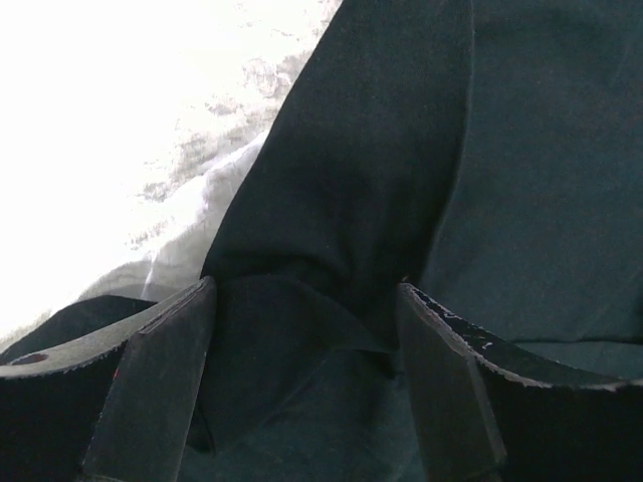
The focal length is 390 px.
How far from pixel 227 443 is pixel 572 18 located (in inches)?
9.48

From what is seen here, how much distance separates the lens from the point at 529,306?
0.21 m

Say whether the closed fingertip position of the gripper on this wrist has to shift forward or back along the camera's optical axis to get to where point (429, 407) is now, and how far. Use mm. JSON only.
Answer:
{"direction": "back", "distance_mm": 45}

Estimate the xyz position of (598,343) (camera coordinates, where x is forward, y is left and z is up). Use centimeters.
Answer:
(24.2, -17.3, -6.2)

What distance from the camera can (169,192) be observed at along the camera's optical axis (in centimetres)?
15.3

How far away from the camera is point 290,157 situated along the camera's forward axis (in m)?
0.15

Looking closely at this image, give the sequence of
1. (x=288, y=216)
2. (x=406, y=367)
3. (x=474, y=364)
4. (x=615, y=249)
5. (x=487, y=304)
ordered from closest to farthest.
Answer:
1. (x=474, y=364)
2. (x=406, y=367)
3. (x=288, y=216)
4. (x=487, y=304)
5. (x=615, y=249)

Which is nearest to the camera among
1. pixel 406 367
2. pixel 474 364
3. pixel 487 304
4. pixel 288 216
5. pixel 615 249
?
pixel 474 364

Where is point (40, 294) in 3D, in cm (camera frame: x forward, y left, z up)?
(14.7, 10.5, -1.9)

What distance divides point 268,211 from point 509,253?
0.13m

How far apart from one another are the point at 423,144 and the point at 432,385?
102mm

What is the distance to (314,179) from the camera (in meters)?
0.16

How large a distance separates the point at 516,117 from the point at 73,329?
8.21 inches

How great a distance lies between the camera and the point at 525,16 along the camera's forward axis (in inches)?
6.71

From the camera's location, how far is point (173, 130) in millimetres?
149

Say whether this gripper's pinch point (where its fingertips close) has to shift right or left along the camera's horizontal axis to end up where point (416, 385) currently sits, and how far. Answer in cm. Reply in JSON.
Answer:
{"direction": "right", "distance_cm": 3.5}

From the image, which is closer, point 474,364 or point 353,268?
point 474,364

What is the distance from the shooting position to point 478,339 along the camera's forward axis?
90mm

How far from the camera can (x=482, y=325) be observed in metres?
0.20

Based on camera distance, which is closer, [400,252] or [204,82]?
[204,82]

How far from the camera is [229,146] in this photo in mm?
157

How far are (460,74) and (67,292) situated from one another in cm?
18.0

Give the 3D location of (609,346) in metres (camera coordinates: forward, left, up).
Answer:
(0.246, -0.183, -0.065)

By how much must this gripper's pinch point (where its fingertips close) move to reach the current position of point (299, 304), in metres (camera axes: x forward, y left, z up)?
(0.017, 0.003, -0.008)

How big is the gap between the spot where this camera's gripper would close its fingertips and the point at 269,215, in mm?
32

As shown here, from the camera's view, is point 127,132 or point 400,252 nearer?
point 127,132

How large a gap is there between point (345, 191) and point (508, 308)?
11.7cm
